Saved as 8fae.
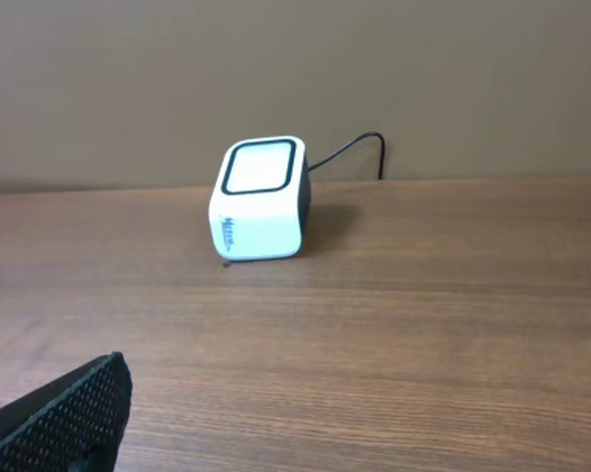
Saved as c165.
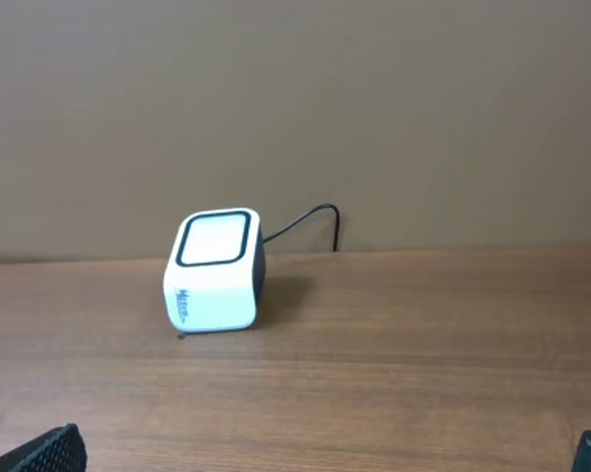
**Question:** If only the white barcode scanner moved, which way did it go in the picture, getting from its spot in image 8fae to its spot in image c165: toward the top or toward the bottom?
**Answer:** Toward the bottom

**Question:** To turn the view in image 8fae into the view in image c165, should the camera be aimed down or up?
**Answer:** Up

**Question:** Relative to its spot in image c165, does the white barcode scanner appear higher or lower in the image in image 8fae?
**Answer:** Higher

